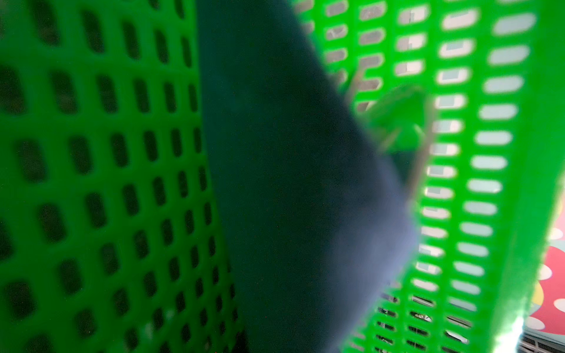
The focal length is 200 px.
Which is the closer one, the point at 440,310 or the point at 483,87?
the point at 483,87

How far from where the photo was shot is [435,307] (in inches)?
3.21

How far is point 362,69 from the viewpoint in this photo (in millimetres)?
73

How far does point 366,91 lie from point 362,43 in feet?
0.05

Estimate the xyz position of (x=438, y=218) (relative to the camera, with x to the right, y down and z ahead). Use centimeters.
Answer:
(5.6, 1.7, 7.3)

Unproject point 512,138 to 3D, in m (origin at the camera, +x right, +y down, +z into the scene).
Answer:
(0.069, -0.009, 0.060)

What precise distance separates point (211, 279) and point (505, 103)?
0.11 meters

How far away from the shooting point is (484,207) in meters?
0.07

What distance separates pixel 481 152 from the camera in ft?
0.21

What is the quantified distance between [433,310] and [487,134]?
0.07 m

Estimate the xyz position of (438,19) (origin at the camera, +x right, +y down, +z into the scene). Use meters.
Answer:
(0.048, -0.044, 0.062)

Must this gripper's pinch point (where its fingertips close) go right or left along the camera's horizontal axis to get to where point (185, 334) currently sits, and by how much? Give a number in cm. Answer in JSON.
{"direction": "left", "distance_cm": 3.5}

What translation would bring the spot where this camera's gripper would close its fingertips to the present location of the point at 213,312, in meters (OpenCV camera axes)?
(-0.028, 0.002, -0.016)

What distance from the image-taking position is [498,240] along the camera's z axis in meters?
0.07

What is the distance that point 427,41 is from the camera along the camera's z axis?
6.5 centimetres

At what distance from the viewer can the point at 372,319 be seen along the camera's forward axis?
0.08 meters

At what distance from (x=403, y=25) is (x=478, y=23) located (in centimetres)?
2.0

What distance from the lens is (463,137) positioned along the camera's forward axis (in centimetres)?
6.4

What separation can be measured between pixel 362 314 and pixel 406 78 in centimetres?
8.8

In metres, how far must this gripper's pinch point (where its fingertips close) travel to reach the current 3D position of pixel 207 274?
0.04

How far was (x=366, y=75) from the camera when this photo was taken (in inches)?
2.85
